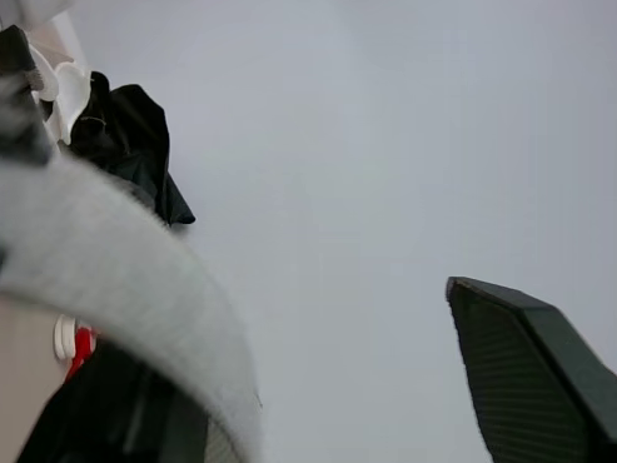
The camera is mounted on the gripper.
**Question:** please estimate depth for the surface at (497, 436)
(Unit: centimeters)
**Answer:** 8.0 centimeters

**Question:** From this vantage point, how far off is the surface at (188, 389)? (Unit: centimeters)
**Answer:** 6.2 centimeters

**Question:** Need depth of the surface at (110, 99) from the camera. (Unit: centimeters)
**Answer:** 61.7 centimeters

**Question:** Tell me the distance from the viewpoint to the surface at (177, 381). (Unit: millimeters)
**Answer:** 62 millimeters

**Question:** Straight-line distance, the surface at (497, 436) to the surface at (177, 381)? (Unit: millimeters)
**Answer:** 54 millimeters

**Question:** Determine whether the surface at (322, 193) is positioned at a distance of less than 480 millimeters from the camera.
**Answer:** Nope

